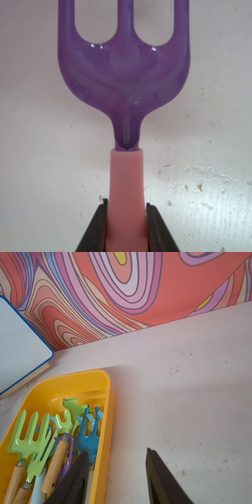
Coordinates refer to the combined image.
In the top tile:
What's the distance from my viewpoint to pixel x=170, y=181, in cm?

roughly 15.5 cm

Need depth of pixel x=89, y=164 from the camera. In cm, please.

roughly 18.0 cm

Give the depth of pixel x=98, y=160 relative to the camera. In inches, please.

roughly 6.9 in

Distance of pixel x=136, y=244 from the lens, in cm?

roughly 7.3 cm

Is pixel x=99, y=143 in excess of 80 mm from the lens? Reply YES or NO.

YES

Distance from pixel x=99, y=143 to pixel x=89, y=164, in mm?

roughly 28 mm

